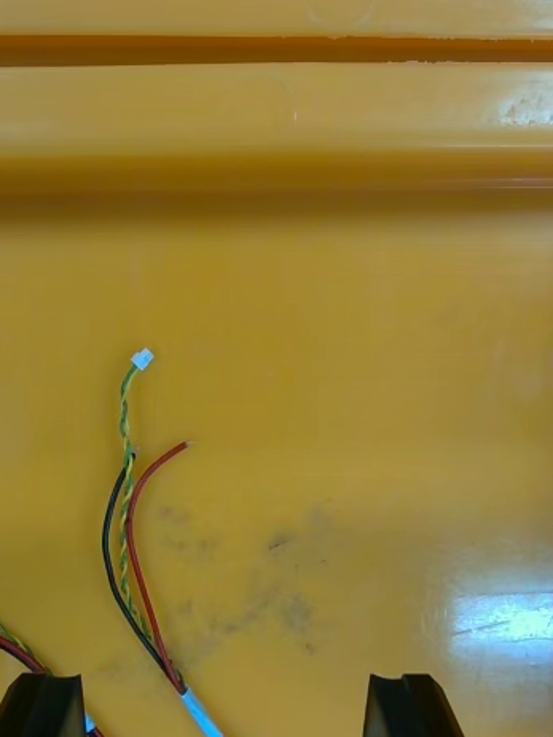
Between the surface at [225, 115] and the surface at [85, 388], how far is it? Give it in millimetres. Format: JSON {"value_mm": 101}
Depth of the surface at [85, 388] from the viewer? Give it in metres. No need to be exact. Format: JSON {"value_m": 0.18}
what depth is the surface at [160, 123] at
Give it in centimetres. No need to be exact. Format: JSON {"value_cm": 11}
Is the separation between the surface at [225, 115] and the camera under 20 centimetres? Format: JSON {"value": true}
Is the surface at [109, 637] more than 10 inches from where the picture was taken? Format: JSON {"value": false}
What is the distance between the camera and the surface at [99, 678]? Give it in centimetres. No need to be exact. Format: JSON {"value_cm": 21}
